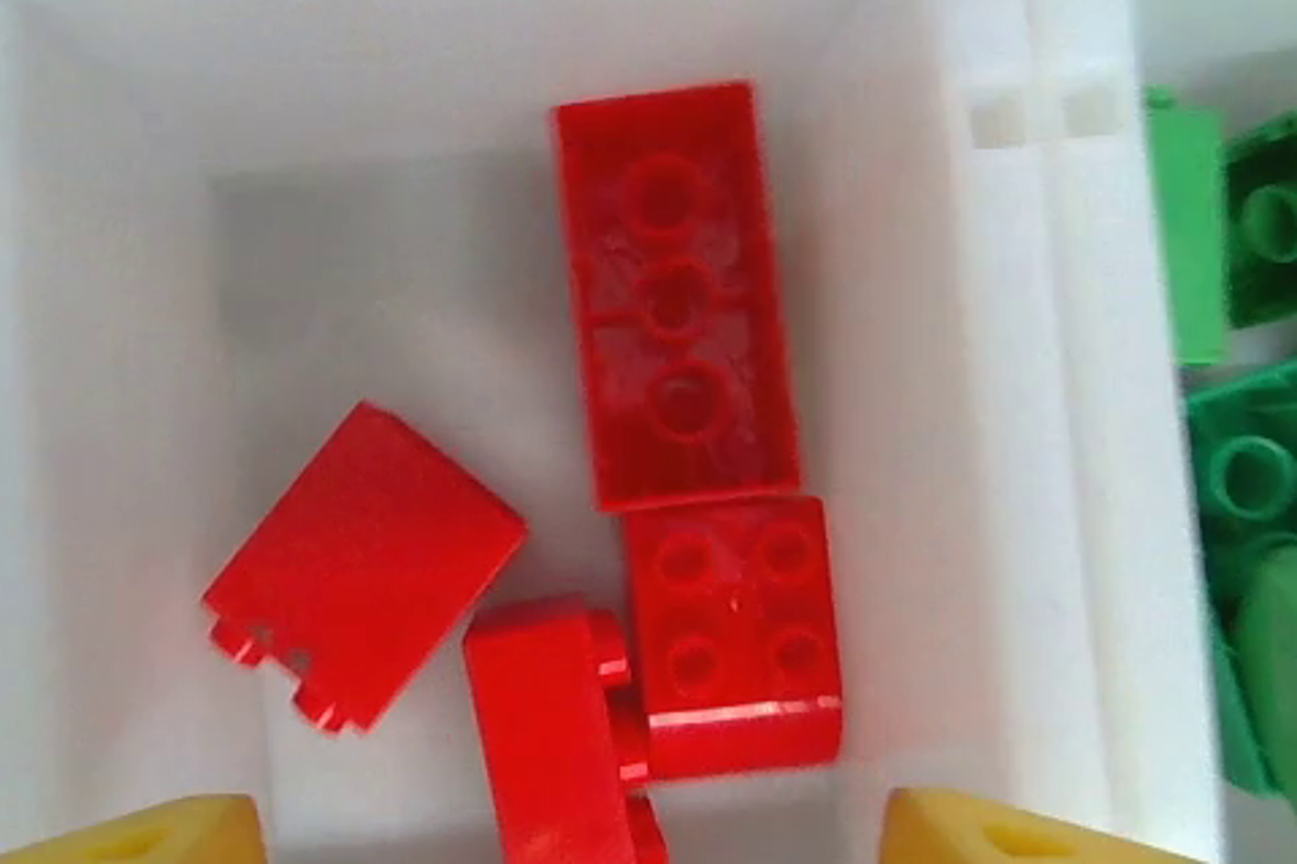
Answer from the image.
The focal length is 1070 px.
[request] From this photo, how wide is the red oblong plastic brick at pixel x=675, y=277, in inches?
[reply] Roughly 1.2 in.
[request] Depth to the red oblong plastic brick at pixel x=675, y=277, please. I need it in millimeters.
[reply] 162 mm or so.
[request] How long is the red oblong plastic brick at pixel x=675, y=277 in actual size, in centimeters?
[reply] Maybe 6.2 cm.
